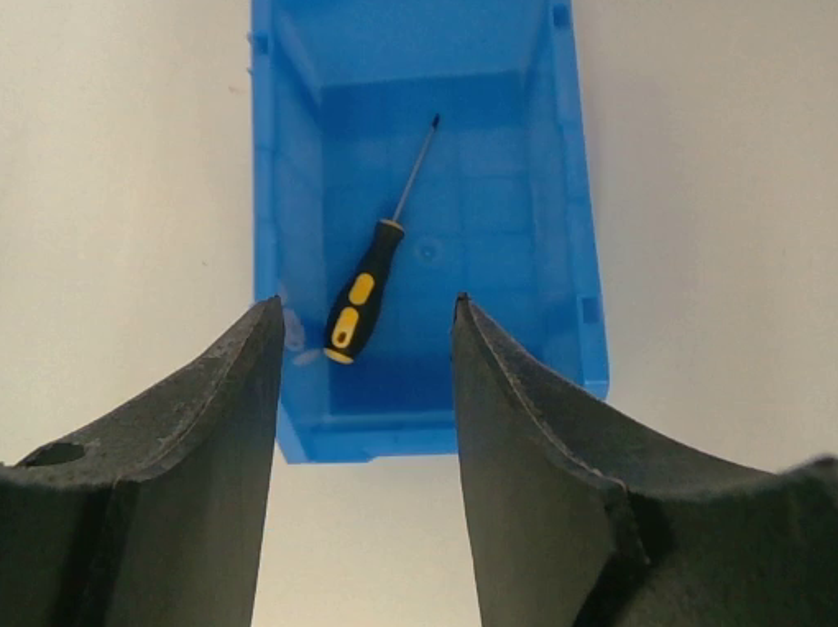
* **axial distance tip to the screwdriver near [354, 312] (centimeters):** 14
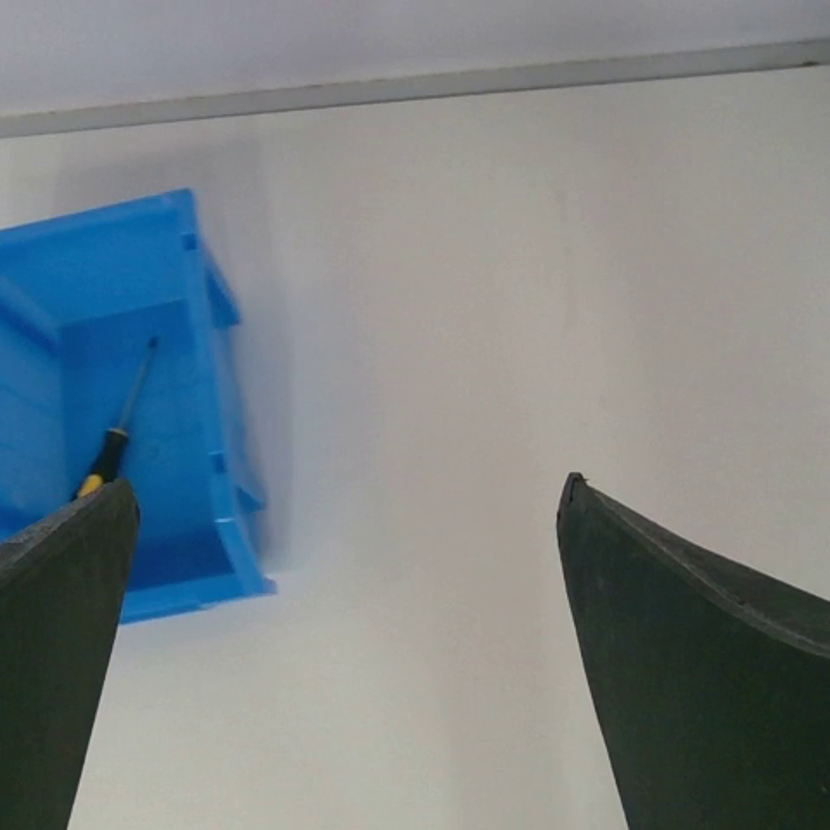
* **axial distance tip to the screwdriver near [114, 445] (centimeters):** 22
